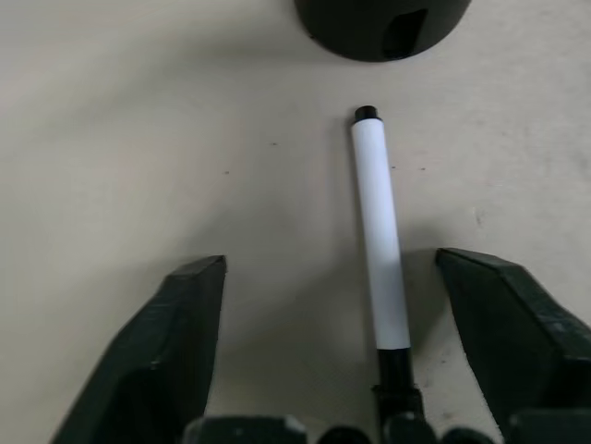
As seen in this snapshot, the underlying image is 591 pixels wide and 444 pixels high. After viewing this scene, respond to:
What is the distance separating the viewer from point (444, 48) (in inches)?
4.70

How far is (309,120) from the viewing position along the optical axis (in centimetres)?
11.8

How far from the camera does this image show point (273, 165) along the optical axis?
0.12m

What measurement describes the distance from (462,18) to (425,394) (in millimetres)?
119

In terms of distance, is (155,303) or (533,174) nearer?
(155,303)

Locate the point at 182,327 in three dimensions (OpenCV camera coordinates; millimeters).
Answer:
(-21, 19, 66)

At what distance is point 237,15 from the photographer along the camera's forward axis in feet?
0.43

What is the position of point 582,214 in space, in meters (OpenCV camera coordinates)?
(0.084, -0.003, 0.105)

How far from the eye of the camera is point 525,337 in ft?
0.21

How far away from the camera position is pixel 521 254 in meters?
0.10

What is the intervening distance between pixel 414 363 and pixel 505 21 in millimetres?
112

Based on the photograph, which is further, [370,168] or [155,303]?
[370,168]

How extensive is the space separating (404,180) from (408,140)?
1.3cm

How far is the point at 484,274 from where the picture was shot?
78 millimetres

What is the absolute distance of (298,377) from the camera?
10.1 cm

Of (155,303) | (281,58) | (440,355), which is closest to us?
(155,303)

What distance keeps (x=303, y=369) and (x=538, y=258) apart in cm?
7.5

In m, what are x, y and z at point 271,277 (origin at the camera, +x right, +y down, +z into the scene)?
(-0.007, 0.016, 0.108)

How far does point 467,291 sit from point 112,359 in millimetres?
75

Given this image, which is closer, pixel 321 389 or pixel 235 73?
pixel 321 389

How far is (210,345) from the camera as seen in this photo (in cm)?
8.3

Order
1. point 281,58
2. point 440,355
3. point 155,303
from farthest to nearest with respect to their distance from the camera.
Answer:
point 281,58, point 440,355, point 155,303

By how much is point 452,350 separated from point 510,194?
49mm
